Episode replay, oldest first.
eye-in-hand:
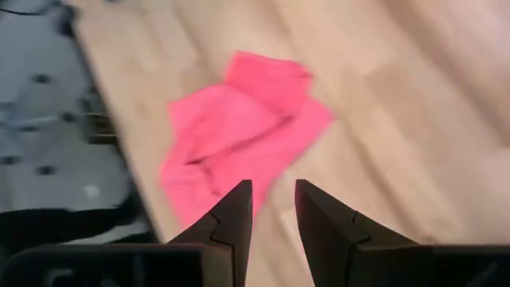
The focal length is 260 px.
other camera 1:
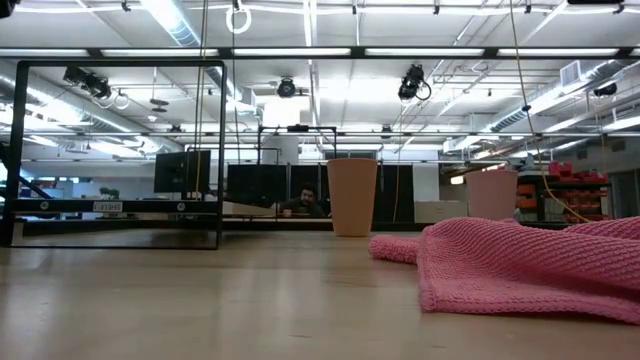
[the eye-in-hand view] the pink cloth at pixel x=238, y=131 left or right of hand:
left
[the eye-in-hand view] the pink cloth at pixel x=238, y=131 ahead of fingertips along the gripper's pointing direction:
25.0 centimeters
